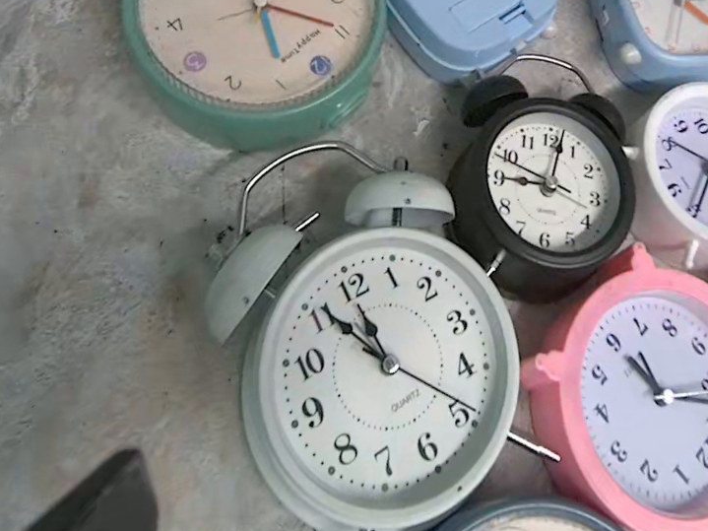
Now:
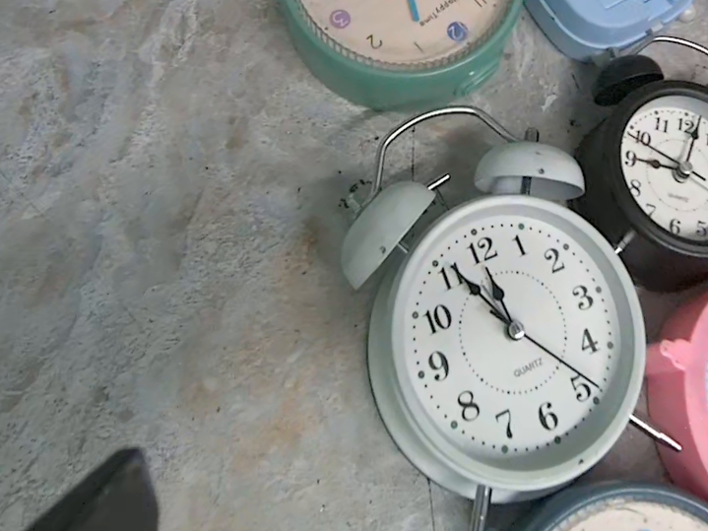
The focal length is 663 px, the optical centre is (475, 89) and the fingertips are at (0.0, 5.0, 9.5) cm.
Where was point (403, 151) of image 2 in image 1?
[273, 191]
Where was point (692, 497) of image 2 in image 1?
[574, 504]
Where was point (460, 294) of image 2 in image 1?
[332, 335]
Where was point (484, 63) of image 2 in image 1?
[352, 94]
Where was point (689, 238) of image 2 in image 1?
[558, 251]
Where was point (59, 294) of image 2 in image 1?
out of view
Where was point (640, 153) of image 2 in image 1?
[508, 171]
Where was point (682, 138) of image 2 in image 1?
[548, 153]
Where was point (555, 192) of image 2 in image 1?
[426, 220]
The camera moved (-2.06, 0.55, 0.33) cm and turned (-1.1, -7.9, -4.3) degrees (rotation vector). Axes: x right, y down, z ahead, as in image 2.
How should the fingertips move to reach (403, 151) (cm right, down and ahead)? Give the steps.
In image 1: (273, 191)
Lens distortion: small
Without the rotation = (273, 191) rotated by (1.1, 7.9, 4.3) degrees = (363, 163)
Disparity in x = 363 − 403 = -40 px
Pixels from centre = 363 − 475 = -112 px
Depth = (focal length × move right − pixels from centre × move ahead) ÷ disparity = (663 × (-2.06) − (-112) × 0.33) ÷ (-40) = (-1365.78 − (-36.96)) ÷ (-40) = -1328.82 ÷ (-40) = 33.2 cm
Right of the camera ≈ -3.6 cm
Down from the camera ≈ 2.9 cm
Offset = (right, down, depth) − fingertips = (-3.6, 2.9, 33.2) − (0.0, 5.0, 9.5) = (-3.6, -2.1, 23.7) cm
Between the fingers? no
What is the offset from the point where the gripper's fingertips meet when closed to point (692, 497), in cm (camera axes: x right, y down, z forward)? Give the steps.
In image 1: (574, 504)
Lens distortion: small
Without the rotation = (574, 504) rotated by (1.1, 7.9, 4.3) degrees = (636, 507)
Disparity in x = 636 − 692 = -56 px
Pixels from centre = 636 − 475 = 161 px
Depth = (focal length × move right − pixels from centre × move ahead) ÷ disparity = (663 × (-2.06) − 161 × 0.33) ÷ (-56) = (-1365.78 − 53.13) ÷ (-56) = -1418.91 ÷ (-56) = 25.3 cm
Right of the camera ≈ 8.4 cm
Down from the camera ≈ 14.5 cm
Offset = (right, down, depth) − fingertips = (8.4, 14.5, 25.3) − (0.0, 5.0, 9.5) = (8.4, 9.5, 15.8) cm
Between the fingers? no
